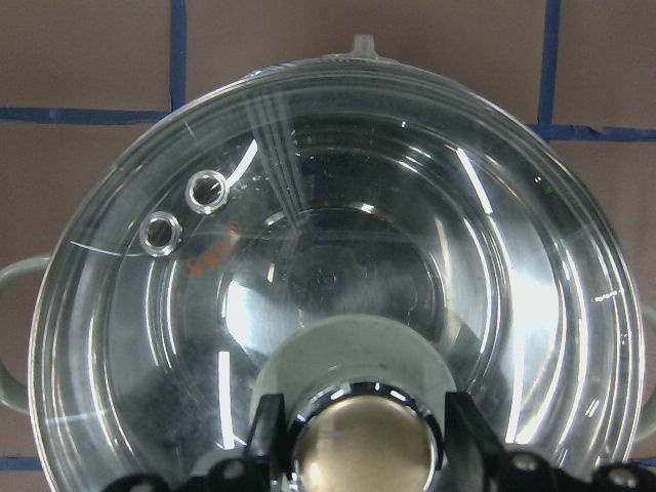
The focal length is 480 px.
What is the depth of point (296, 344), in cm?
16.0
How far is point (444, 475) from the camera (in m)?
0.14
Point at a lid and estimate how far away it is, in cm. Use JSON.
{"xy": [322, 189], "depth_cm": 21.5}
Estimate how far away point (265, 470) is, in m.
0.11
